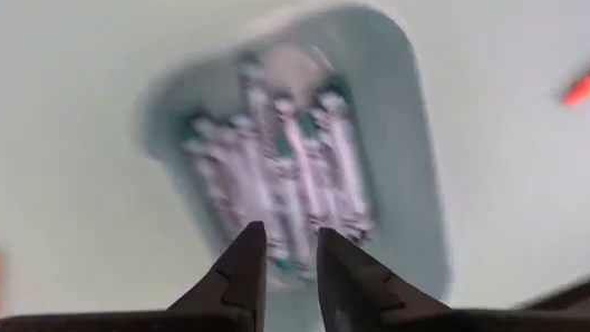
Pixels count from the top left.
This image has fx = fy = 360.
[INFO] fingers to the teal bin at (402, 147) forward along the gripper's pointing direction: 7.8 centimeters
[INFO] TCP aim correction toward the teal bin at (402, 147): right: 6.0 centimeters, up: 0.8 centimeters
